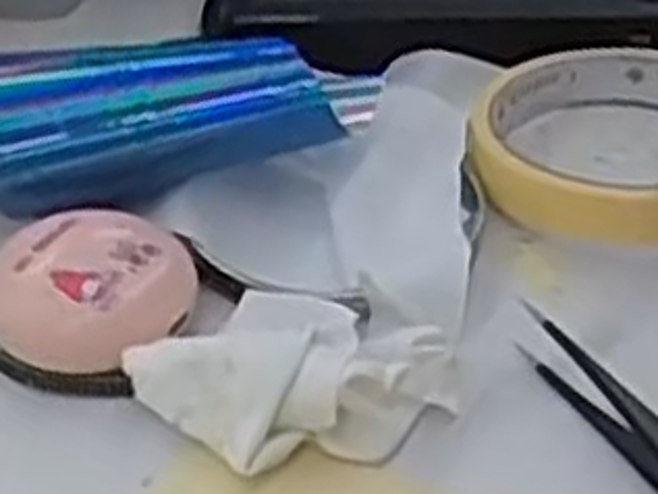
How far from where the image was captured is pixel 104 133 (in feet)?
1.23

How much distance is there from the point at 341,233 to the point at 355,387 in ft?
0.24

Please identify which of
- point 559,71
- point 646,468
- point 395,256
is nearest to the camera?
point 646,468

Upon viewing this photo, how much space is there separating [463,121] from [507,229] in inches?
1.33

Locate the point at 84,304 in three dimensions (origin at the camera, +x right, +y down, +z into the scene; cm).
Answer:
(-5.5, 1.3, 34.0)

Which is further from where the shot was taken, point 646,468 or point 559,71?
point 559,71

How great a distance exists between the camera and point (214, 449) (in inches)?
12.90

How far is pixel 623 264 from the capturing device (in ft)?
1.25

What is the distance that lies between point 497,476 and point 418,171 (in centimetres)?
10.4

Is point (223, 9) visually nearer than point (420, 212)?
No

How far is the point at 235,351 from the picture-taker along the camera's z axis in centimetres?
33.1

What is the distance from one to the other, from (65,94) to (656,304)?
0.521 ft

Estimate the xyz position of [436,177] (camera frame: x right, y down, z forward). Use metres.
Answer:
(0.029, -0.019, 0.399)

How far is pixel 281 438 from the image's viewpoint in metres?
0.33

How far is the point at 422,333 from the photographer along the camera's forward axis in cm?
34.3

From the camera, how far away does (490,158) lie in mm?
402

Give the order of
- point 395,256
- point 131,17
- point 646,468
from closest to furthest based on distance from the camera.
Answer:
point 646,468
point 395,256
point 131,17

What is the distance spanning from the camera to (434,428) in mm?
335

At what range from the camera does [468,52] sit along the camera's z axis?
1.491ft

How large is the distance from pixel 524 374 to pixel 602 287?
40 mm

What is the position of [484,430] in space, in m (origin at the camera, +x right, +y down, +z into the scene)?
(0.035, 0.042, 0.336)

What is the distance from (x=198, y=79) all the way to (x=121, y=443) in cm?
9.6

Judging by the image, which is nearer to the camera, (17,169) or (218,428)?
(218,428)
